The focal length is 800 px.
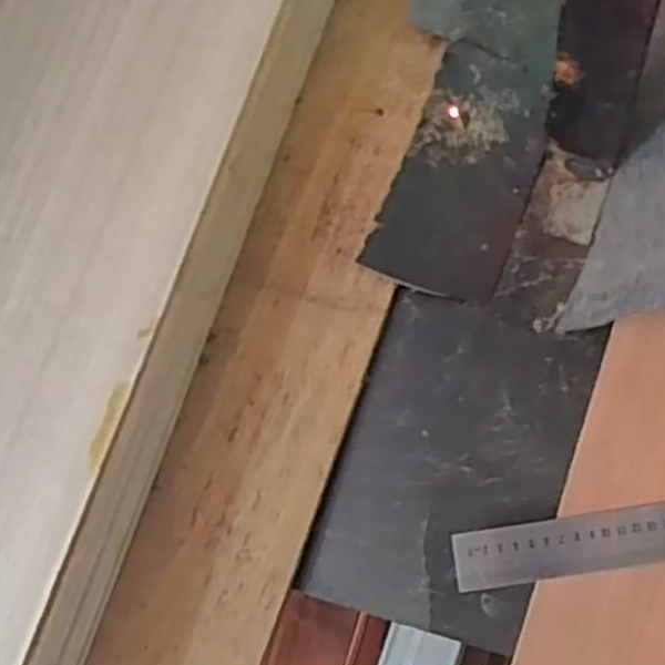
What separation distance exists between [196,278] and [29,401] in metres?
0.123

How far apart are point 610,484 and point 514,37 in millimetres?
332

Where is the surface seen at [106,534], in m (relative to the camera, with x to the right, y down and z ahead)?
(-0.139, 0.130, 0.535)

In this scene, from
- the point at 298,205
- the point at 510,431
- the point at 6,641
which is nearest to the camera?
the point at 6,641

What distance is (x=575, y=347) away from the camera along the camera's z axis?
54.1cm

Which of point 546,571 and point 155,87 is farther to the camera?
point 155,87

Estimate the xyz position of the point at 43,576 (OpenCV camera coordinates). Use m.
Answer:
(-0.162, 0.143, 0.489)

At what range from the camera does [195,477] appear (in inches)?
22.55

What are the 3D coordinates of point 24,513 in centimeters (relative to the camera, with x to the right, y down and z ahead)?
(-17.5, 10.8, 50.3)

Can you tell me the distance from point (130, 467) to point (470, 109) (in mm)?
338

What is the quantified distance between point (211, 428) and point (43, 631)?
0.161 meters

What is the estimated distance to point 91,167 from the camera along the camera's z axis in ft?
1.786

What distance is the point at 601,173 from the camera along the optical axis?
56.8 centimetres

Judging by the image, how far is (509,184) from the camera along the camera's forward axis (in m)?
0.577

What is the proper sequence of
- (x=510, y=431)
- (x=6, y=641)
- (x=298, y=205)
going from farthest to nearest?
(x=298, y=205) → (x=510, y=431) → (x=6, y=641)

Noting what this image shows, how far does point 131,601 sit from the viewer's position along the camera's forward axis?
1.838ft

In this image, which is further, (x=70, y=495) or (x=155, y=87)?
(x=155, y=87)

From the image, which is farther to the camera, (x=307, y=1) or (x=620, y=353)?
(x=307, y=1)

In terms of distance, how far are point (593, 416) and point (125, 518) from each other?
1.037 feet

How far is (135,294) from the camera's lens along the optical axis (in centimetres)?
52.6

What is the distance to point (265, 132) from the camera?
578 mm

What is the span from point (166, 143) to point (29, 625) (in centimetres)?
29.7

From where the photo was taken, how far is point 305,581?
0.553 meters
